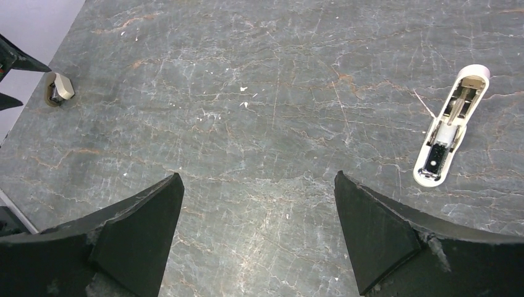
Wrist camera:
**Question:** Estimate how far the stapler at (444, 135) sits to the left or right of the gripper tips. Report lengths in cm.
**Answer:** right: 17.4 cm

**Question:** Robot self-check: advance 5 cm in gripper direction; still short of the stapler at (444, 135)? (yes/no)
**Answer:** yes

